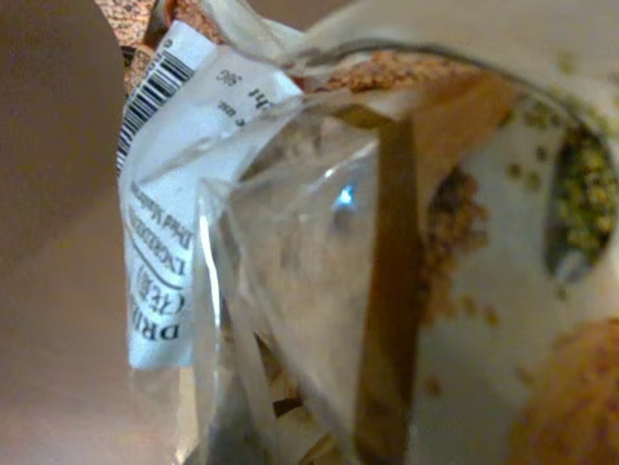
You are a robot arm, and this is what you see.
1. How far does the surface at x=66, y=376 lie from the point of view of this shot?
280 millimeters
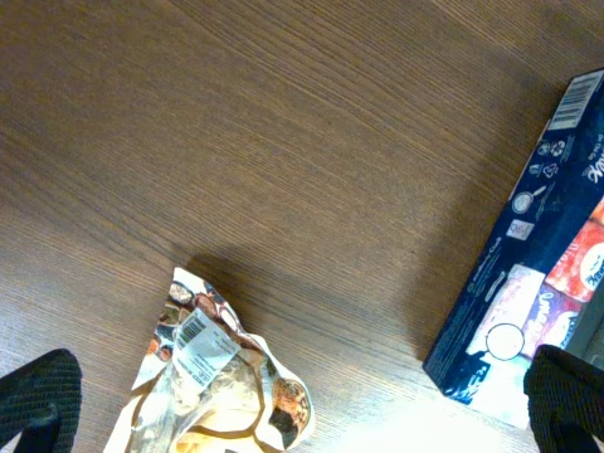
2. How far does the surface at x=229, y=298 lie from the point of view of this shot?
318 millimeters
